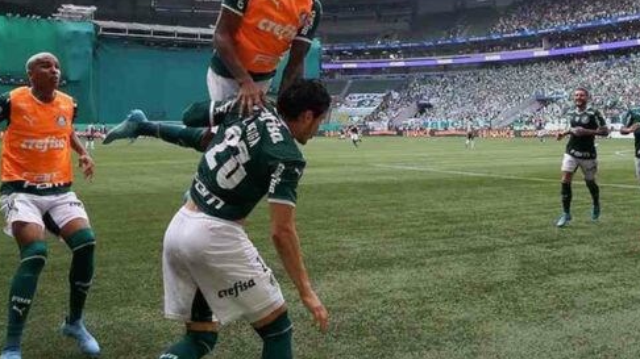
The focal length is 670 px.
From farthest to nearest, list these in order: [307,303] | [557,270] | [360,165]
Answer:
[360,165] → [557,270] → [307,303]

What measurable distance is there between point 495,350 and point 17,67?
1481 inches

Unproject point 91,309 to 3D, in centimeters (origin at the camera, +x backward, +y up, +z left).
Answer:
(-533, -108, 188)

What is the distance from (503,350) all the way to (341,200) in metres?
8.77

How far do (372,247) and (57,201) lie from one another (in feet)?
14.7

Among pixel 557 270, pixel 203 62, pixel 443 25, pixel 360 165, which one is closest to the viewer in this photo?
pixel 557 270

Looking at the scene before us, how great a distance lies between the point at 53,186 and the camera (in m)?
4.62

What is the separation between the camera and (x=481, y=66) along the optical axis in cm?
7643

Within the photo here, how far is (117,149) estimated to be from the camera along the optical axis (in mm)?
34831

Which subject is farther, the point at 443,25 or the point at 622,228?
the point at 443,25

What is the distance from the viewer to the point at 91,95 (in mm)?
39159

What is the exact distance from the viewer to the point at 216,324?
3.14m

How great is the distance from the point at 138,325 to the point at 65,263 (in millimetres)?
2756

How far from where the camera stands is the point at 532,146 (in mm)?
38904

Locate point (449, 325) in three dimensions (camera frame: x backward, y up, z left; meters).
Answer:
(-5.08, -1.08, -0.95)

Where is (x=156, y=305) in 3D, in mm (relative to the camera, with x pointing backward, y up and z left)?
(-5528, -1071, 1388)

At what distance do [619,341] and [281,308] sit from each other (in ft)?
9.42

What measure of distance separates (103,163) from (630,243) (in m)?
19.0

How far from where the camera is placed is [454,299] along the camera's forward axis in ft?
19.2

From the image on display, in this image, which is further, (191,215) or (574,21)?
(574,21)

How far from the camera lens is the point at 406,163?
24026 mm

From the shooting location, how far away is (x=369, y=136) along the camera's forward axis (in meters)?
65.5

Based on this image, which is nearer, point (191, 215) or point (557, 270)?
point (191, 215)
